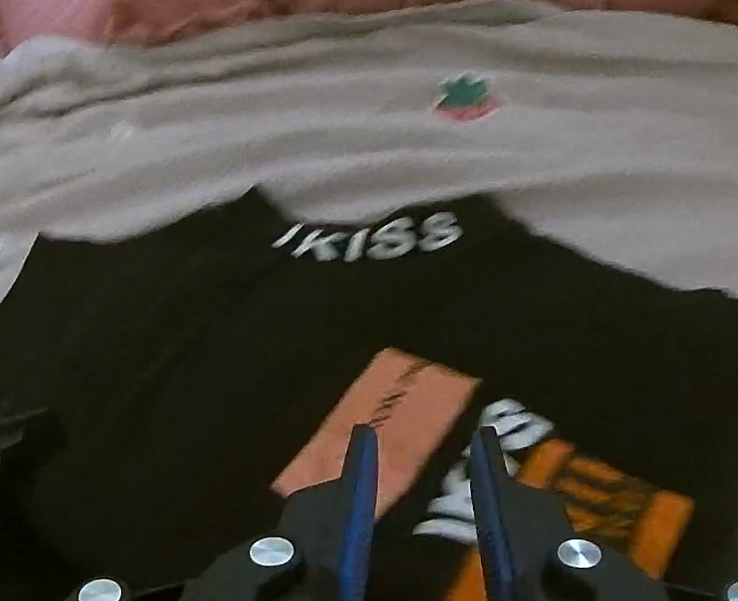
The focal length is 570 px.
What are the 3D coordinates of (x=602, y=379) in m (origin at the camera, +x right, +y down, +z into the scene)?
(0.084, 0.029, 0.191)

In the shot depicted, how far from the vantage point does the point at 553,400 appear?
0.621ft

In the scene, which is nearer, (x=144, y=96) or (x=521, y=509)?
(x=521, y=509)

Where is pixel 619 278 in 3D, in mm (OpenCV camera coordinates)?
(109, -10, 229)

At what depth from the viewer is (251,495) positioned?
0.570 feet

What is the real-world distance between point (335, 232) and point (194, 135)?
0.20m

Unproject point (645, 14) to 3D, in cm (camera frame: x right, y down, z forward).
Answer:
(21.2, -22.7, 36.2)

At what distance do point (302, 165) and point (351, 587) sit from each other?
0.30 m

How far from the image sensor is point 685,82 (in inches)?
13.41

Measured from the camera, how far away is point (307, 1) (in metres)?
0.47

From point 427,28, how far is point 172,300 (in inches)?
12.50

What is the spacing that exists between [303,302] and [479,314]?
7.9 cm

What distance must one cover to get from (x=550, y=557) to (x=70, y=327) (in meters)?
0.25

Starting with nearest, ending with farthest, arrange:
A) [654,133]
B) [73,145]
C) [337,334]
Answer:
[337,334], [654,133], [73,145]

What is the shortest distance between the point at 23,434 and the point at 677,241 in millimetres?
298

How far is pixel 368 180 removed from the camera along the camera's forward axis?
31.7 centimetres

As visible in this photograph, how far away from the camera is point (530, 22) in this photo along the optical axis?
40.4cm

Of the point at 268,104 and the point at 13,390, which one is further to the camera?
the point at 268,104

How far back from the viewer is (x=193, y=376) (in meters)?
0.22

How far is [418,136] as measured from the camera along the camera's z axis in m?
0.34

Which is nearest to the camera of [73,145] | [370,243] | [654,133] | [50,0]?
[370,243]

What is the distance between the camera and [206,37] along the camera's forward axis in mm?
497

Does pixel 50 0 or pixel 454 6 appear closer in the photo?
pixel 454 6
